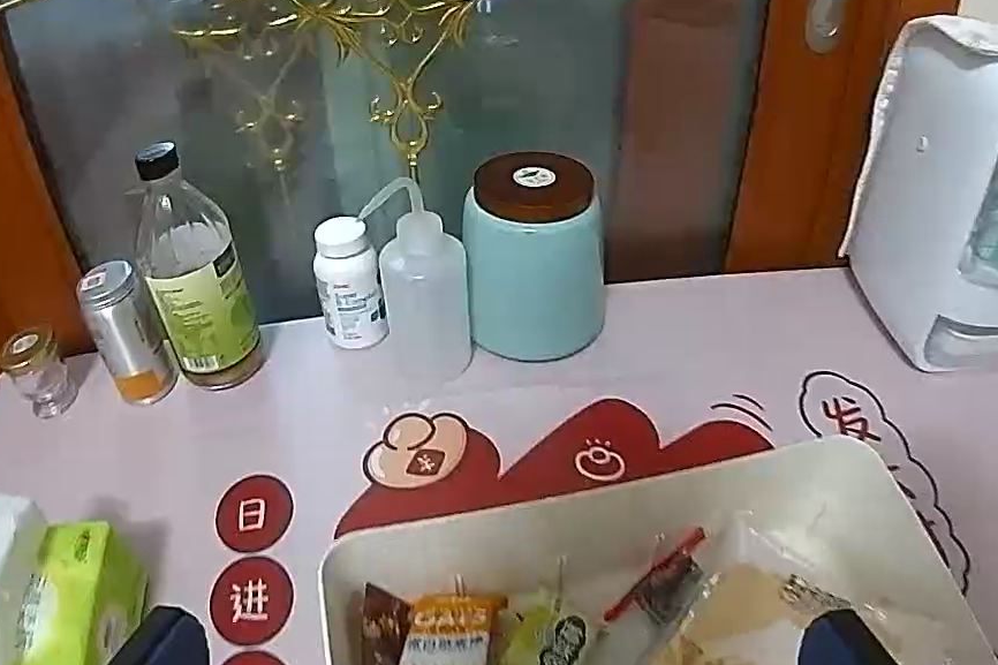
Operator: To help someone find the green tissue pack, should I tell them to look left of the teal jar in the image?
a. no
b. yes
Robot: b
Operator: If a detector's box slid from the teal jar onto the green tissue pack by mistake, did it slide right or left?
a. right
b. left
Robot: b
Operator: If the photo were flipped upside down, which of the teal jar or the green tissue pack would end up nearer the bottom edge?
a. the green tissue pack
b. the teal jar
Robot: b
